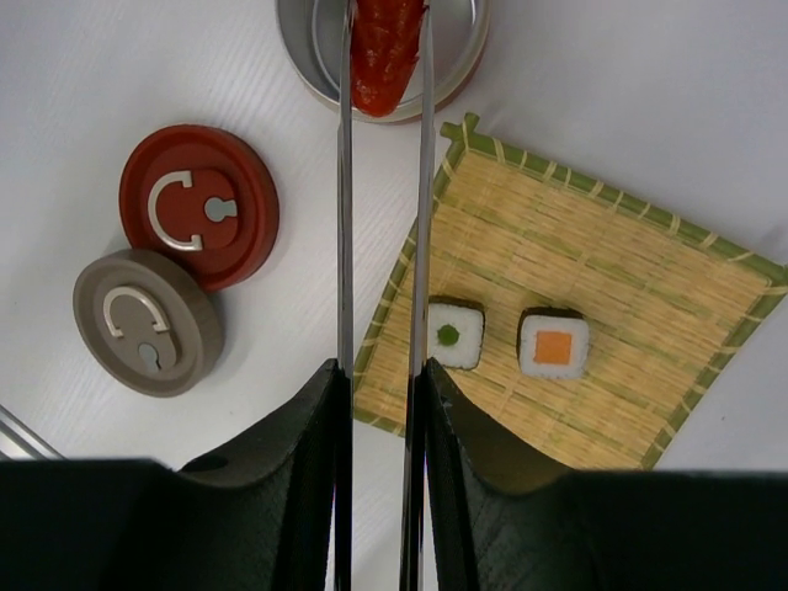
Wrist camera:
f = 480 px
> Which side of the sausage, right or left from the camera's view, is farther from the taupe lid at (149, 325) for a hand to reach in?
right
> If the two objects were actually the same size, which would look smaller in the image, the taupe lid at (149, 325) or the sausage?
the taupe lid
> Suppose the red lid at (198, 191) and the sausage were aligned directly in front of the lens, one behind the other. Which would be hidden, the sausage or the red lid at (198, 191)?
the red lid
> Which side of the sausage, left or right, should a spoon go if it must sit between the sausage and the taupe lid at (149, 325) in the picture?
left
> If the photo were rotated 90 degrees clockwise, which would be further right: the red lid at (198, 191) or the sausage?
the sausage
